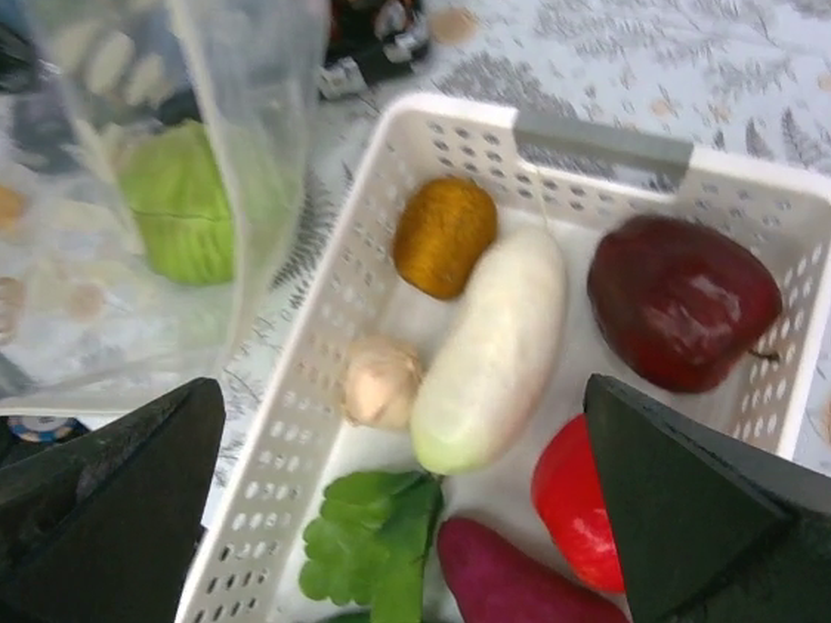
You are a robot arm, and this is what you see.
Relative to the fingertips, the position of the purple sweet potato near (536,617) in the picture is lower.
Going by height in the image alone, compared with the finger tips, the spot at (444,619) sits lower.
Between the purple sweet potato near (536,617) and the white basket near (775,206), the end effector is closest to the purple sweet potato.
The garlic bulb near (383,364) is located 17.5 centimeters from the end effector's fingertips.
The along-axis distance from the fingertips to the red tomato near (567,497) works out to 3.2 centimeters.
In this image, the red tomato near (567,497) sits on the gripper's right.
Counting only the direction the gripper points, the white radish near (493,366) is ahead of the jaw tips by 8.7 centimeters.
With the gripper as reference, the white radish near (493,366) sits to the right.
